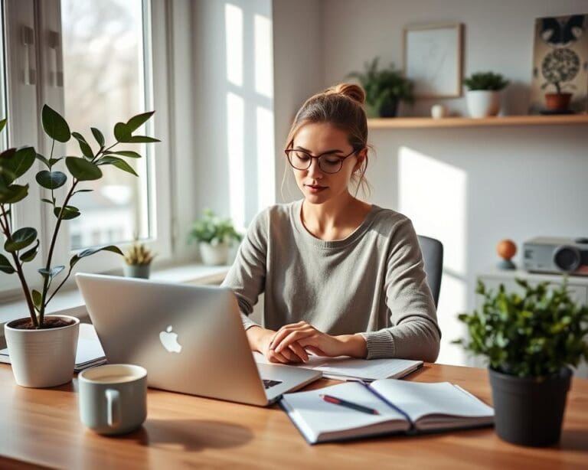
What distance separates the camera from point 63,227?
94.8 inches

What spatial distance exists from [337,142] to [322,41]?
1.81 metres

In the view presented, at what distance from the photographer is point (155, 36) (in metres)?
2.85

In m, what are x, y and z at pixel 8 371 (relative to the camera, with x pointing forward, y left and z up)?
(1.44, 0.58, -0.28)

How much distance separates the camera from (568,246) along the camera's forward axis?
2.77 meters

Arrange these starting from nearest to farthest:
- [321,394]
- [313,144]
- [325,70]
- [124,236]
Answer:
[321,394] → [313,144] → [124,236] → [325,70]

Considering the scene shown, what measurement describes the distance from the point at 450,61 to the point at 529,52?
34 cm

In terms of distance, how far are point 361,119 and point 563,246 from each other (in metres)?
1.35

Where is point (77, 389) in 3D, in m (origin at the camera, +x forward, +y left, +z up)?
(1.31, 0.40, -0.29)

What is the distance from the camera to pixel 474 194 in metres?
3.20

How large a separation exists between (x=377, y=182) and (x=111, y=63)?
136cm

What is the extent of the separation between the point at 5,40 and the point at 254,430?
161 centimetres

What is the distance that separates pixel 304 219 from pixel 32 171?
95 centimetres

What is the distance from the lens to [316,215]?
1862mm

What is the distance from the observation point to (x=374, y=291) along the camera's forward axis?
5.80ft

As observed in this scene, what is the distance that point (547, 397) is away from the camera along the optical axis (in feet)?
3.23

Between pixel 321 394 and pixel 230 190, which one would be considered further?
pixel 230 190

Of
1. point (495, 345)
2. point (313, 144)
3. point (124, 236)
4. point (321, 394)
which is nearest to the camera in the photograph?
point (495, 345)

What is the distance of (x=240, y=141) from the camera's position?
3.01 meters

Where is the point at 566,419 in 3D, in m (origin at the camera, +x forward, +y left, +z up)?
(1.11, -0.43, -0.29)

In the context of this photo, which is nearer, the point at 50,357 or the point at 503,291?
the point at 503,291

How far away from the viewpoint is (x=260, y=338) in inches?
61.0
